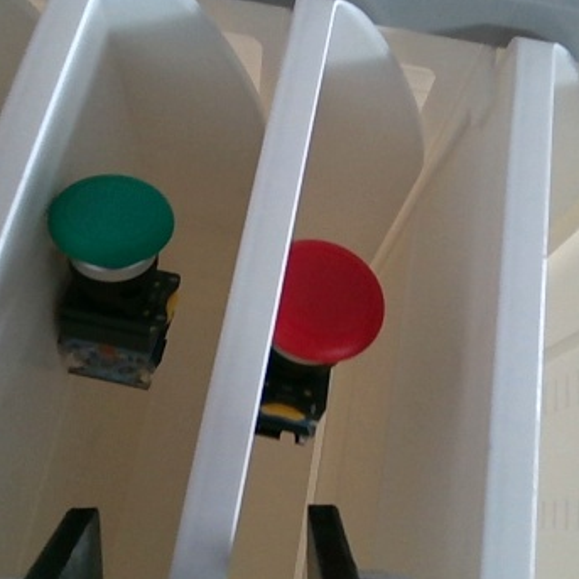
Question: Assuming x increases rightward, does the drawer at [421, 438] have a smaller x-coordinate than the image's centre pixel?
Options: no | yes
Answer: no

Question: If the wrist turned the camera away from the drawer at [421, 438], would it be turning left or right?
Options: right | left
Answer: left

